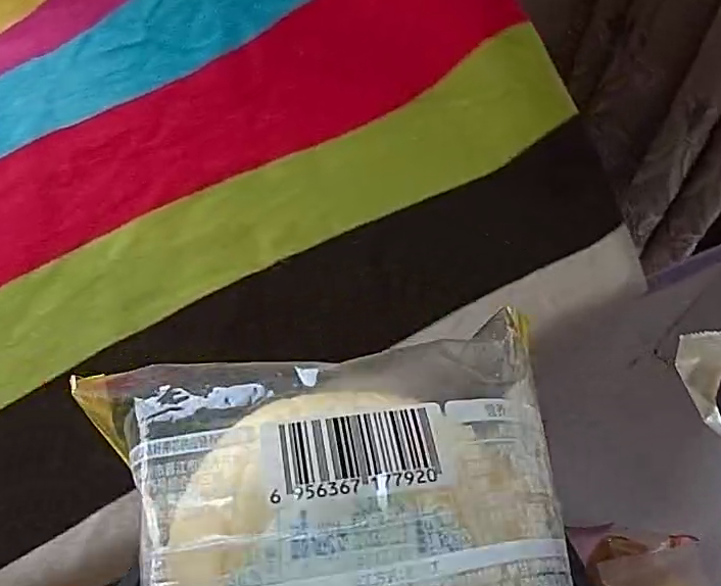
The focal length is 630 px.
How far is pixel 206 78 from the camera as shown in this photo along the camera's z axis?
0.25 meters

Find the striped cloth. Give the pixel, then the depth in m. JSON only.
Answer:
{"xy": [52, 60], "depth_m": 0.260}

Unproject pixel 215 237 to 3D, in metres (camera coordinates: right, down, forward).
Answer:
(-0.048, -0.019, 0.207)

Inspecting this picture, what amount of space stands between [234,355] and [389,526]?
4.12 inches

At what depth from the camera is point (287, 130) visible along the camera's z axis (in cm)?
24.0

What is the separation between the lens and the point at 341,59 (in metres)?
0.25

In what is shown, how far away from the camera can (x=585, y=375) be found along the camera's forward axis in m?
0.31

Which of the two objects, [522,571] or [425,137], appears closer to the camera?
[522,571]

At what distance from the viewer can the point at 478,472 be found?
0.09 m

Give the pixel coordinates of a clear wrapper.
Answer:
(348,560)

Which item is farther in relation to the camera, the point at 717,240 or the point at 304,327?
the point at 717,240

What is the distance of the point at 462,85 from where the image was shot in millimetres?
239

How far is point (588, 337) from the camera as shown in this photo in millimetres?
214

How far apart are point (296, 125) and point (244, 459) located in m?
0.18

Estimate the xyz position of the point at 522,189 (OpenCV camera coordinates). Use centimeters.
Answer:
(6.1, -4.1, 23.3)

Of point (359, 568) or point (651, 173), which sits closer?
point (359, 568)

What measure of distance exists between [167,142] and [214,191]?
0.113 feet

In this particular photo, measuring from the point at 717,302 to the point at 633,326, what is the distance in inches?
2.77

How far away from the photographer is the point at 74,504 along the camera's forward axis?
149mm
